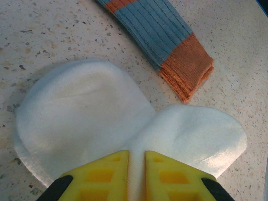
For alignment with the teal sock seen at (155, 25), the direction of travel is right.
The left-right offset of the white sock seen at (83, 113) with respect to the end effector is 3.3 centimeters left.
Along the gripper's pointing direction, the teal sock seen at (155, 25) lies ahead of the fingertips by 10.4 centimeters.
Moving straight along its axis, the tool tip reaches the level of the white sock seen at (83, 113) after 1.9 centimeters.
